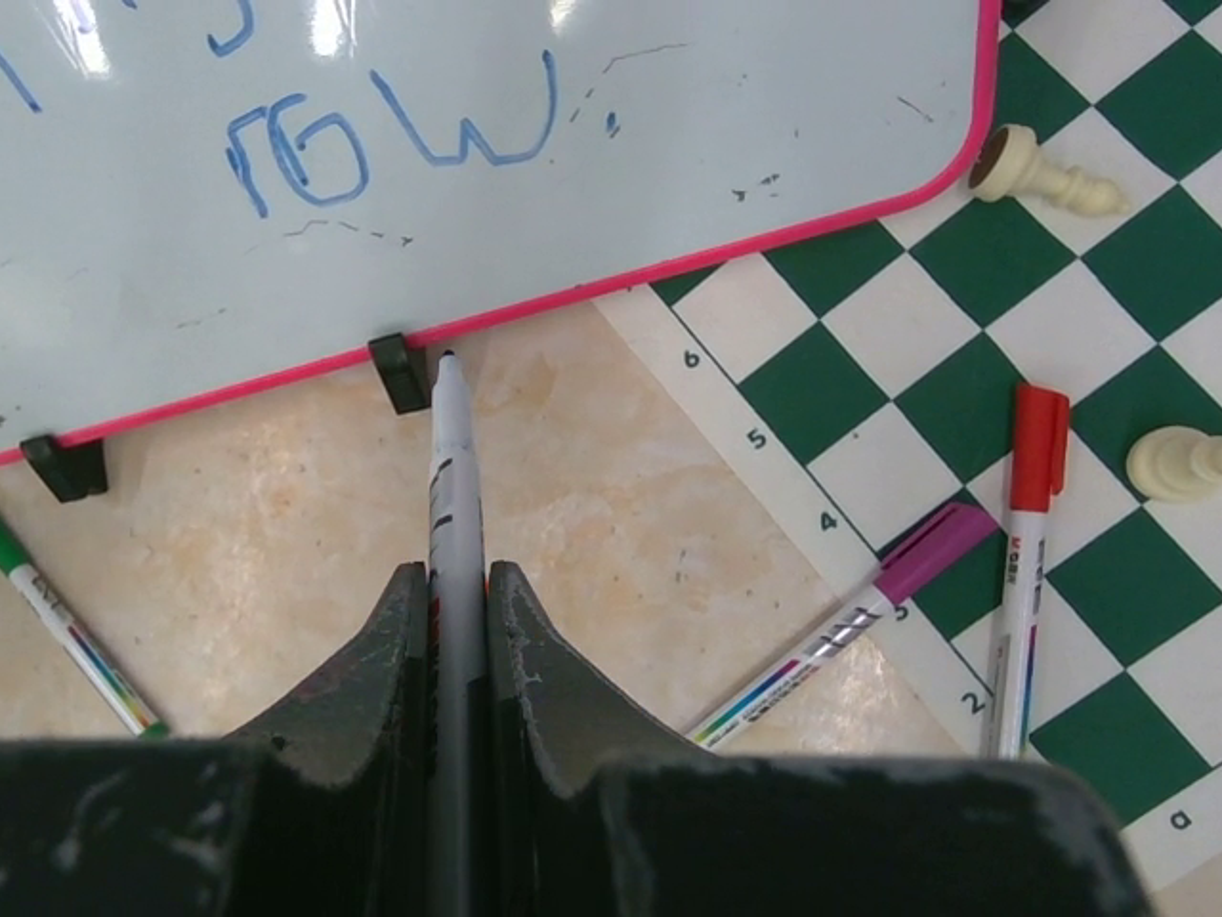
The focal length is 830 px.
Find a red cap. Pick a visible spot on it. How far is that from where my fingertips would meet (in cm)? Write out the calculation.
Where the fingertips would meet: pixel (467, 578), depth ~ 14.9 cm
Red cap: pixel (1043, 405), depth ~ 26.2 cm
Forward = object depth - fingertip depth = 26.2 - 14.9 = 11.3 cm
Right of the fingertips ~ 18.2 cm
Down from the fingertips ~ -3.9 cm
Straight-line distance = sqrt(forward**2 + right**2 + down**2) = sqrt(11.3**2 + 18.2**2 + (-3.9)**2) = 21.8 cm
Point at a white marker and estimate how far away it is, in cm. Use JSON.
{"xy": [457, 654], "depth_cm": 9.6}
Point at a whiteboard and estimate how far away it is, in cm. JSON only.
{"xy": [69, 214], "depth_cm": 26.8}
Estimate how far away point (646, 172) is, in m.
0.261
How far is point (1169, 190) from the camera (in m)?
0.265
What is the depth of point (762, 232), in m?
0.274
